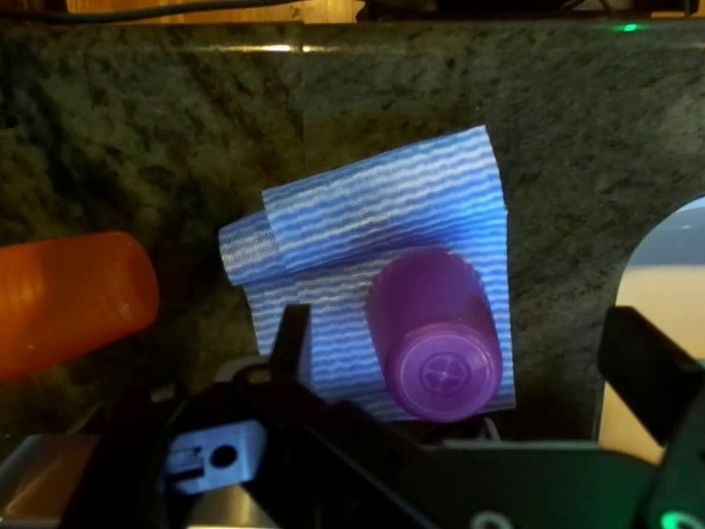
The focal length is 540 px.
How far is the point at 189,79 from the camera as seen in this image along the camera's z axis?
0.306 m

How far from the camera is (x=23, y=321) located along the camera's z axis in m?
0.275

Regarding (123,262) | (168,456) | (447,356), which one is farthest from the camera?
(123,262)

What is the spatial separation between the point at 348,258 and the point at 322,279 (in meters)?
0.025

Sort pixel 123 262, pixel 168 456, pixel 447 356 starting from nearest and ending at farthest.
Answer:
pixel 168 456 < pixel 447 356 < pixel 123 262

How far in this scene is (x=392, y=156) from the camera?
0.294 meters

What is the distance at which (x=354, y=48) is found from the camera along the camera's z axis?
298 millimetres

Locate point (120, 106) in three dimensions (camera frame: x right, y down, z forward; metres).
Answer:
(-0.133, -0.091, 0.311)

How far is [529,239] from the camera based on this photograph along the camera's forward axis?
32.4 cm

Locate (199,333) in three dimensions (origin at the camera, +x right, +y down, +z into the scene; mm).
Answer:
(-99, 45, 349)

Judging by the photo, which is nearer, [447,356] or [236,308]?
[447,356]

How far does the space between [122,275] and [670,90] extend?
1.047ft

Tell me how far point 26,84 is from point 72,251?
0.344ft

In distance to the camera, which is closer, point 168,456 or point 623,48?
point 168,456

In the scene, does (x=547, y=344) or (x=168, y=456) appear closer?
(x=168, y=456)

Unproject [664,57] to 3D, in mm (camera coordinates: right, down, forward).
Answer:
(171, -113, 295)

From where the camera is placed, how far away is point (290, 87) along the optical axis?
30.5 cm

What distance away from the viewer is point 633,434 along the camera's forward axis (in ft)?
1.182

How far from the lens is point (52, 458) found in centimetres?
28.1

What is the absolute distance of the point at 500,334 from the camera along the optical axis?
335 mm

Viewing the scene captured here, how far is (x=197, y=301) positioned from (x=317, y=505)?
259 mm

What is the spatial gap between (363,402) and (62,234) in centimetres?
21.5

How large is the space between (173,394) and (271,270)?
0.195 meters
